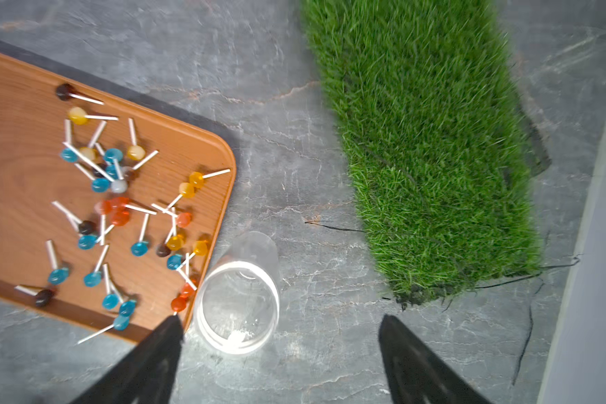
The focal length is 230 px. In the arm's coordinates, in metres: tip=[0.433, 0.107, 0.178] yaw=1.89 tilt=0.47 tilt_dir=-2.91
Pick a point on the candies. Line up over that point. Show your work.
Candies: at (119, 206)
Spot straight below the gripper: (276, 284)
Gap right in the image ≈ -0.159 m
Gap up in the image ≈ 0.043 m
Image right, in the arm's axes = (cos(yaw), sin(yaw)) = (cos(1.89), sin(1.89)) = (-0.314, 0.949)
Image up, in the arm's axes = (-sin(yaw), cos(yaw)) = (-0.949, -0.314)
Move = gap right * image right + gap up * image up = -0.159 * (-0.314, 0.949) + 0.043 * (-0.949, -0.314) = (0.009, -0.164) m
Goal = tip + move = (0.433, 0.107) + (0.009, -0.164) = (0.442, -0.057) m
Distance to move = sqrt(0.009^2 + (-0.164)^2) = 0.164 m
Lined up before the move (within 0.02 m)? 0.164 >= 0.02, so no
